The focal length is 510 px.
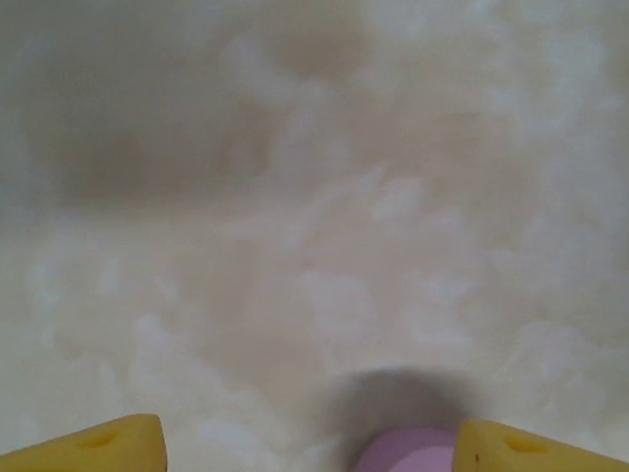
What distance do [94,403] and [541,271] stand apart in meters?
0.158

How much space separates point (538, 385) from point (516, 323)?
26 millimetres

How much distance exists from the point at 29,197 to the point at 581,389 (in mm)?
201

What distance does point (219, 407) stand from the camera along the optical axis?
0.156 metres

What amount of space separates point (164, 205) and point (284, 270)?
0.137 ft

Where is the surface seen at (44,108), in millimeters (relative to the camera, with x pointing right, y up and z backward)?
(-76, 36, -144)

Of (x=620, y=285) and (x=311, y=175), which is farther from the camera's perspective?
(x=620, y=285)

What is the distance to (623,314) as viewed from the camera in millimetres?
197

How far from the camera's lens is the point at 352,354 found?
168mm

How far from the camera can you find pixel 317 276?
165 mm

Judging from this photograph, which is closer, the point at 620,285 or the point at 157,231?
the point at 157,231

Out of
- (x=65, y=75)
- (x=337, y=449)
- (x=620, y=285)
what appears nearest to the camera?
(x=65, y=75)

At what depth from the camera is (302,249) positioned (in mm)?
163

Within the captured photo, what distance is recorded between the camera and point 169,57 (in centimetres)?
15.3

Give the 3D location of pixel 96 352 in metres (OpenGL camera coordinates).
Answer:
(-0.064, -0.034, -0.147)

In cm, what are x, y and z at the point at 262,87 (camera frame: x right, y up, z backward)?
(-1.6, 4.6, -16.1)

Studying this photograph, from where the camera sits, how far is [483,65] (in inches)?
7.15

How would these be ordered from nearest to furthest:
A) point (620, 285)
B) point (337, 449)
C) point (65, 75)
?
point (65, 75)
point (337, 449)
point (620, 285)

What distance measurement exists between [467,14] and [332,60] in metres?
0.053

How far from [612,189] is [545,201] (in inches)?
1.22

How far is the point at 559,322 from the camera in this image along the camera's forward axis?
189 mm

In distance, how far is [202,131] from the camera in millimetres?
156
